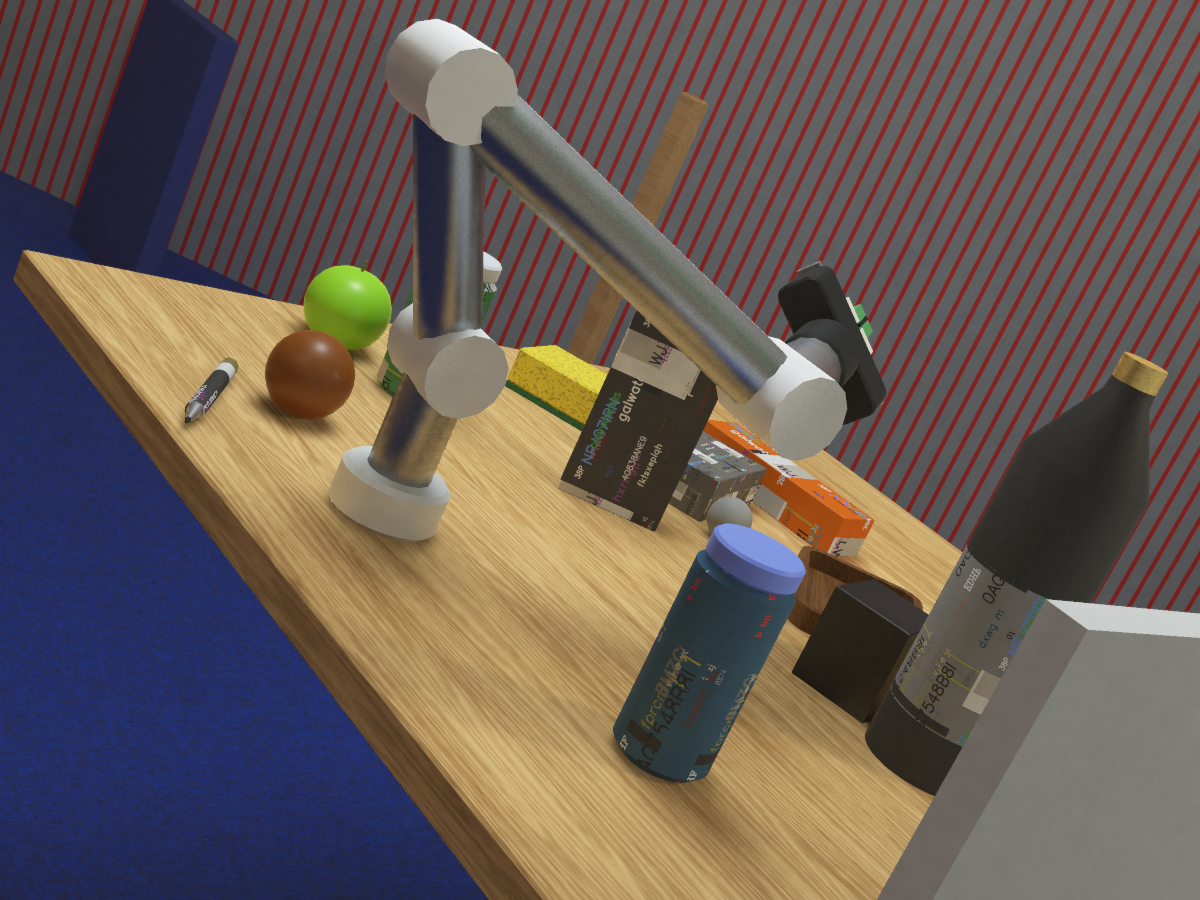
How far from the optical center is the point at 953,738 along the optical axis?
1.069 m

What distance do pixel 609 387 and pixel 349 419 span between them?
0.206 metres

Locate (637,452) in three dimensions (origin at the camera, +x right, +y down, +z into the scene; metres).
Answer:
(0.030, 0.002, 1.313)

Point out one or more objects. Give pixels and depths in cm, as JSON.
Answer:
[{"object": "ball", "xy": [729, 513], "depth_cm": 136.0}, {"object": "jar", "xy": [708, 653], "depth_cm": 91.2}]

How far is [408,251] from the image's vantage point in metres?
3.906

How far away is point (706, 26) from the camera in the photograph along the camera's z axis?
3675 millimetres

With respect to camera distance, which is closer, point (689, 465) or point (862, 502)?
point (689, 465)

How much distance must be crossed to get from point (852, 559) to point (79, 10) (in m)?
3.029

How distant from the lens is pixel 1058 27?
3.565 m

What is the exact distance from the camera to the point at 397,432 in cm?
108.5

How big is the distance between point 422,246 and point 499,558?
0.775 ft

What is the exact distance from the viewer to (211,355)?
127.5 centimetres

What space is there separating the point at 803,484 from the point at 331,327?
450 millimetres

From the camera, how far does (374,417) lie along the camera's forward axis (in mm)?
1301

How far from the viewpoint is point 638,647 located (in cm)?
110.2

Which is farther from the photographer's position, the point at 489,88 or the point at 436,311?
the point at 436,311

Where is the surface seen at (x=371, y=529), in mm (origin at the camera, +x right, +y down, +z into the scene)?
(-152, 53, 1087)

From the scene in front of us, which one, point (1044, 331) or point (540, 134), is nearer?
point (540, 134)
